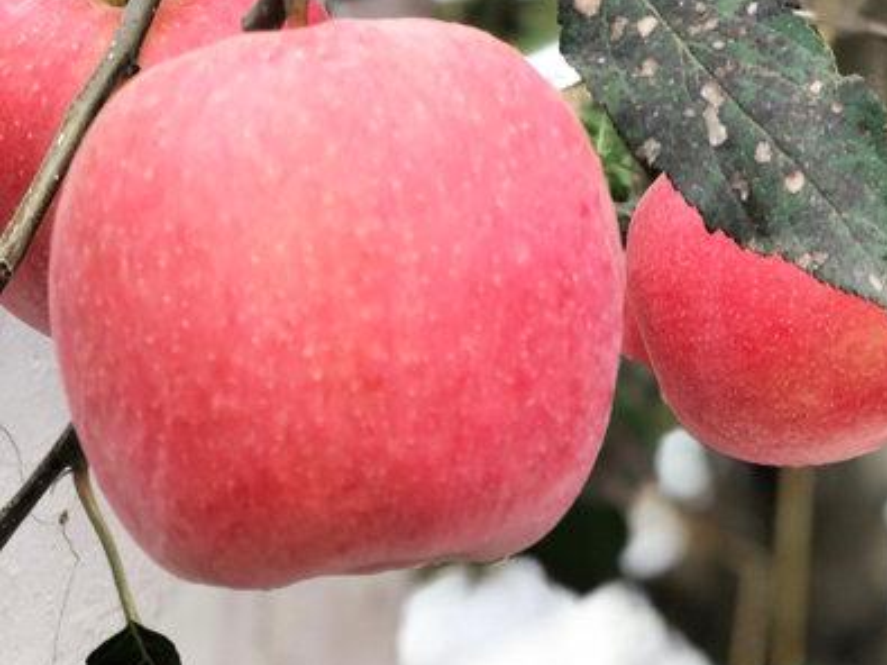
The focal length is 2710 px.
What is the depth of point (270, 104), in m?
0.406
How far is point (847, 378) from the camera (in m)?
0.487
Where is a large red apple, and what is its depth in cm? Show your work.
Location: (335, 304)
Opposite edges: (84, 434), (596, 165)
Apparent size = √((596 - 84)² + (434 - 165)²) = 578 px
Actual size ≈ 8.7 cm
Depth = focal length · actual size / apparent size = 2710 · 8.7 / 578 = 40.8 cm
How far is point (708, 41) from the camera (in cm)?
43.3
